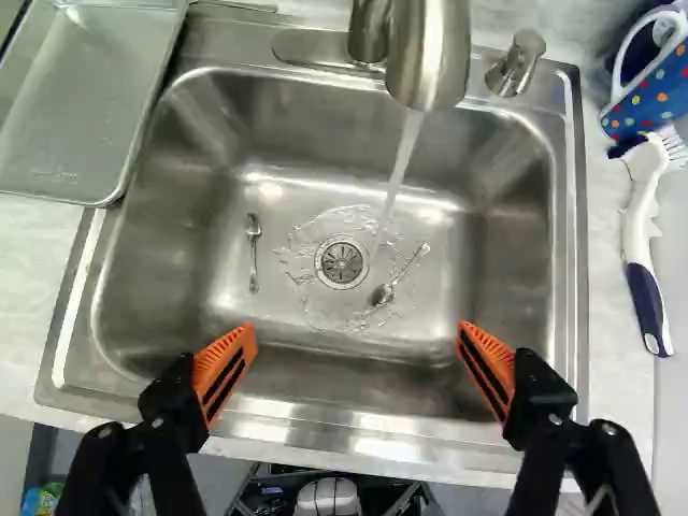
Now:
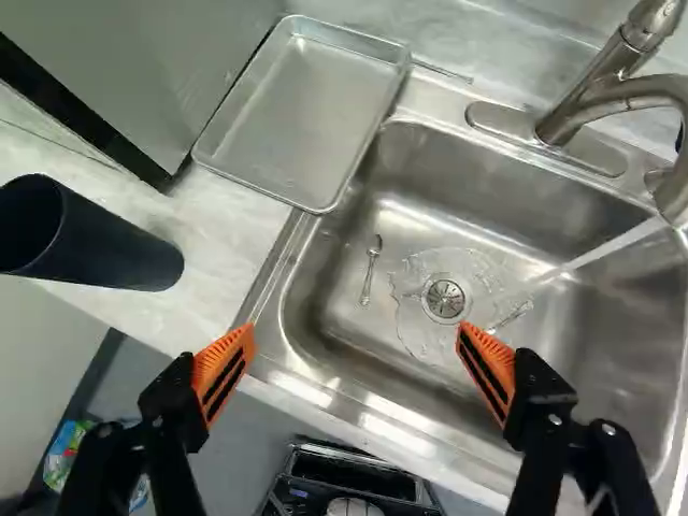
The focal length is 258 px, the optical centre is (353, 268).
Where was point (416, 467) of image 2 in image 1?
[281, 457]
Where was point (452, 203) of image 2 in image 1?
[317, 159]
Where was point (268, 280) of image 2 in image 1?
[69, 299]
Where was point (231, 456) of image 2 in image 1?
[209, 475]
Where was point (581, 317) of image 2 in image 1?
[473, 246]
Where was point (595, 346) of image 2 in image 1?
[487, 271]
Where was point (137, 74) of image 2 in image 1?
out of view
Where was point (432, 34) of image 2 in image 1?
out of view
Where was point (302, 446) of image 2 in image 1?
hidden
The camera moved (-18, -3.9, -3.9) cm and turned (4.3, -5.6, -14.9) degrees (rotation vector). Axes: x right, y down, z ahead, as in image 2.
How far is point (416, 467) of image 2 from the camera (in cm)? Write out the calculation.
Same point in image 1: (281, 457)
Lens distortion: small
With the camera's turn undone = (281, 457) rotated by (-4.3, 5.6, 14.9) degrees = (255, 459)
Disparity in x = 255 - 416 = -161 px
Pixels from centre = 255 - 353 = -98 px
Depth = (focal length * move right - pixels from centre * move ahead) / disparity = (258 * (-18) - (-98) * (-3.9)) / (-161) = (-4644 - 382.2) / (-161) = -5026.2 / (-161) = 31.2 cm
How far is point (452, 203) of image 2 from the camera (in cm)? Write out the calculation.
Same point in image 1: (317, 159)
Lens distortion: small
With the camera's turn undone = (317, 159) rotated by (-4.3, 5.6, 14.9) degrees = (369, 179)
Disparity in x = 369 - 452 = -83 px
Pixels from centre = 369 - 353 = 16 px
Depth = (focal length * move right - pixels from centre * move ahead) / disparity = (258 * (-18) - 16 * (-3.9)) / (-83) = (-4644 - (-62.4)) / (-83) = -4581.6 / (-83) = 55.2 cm
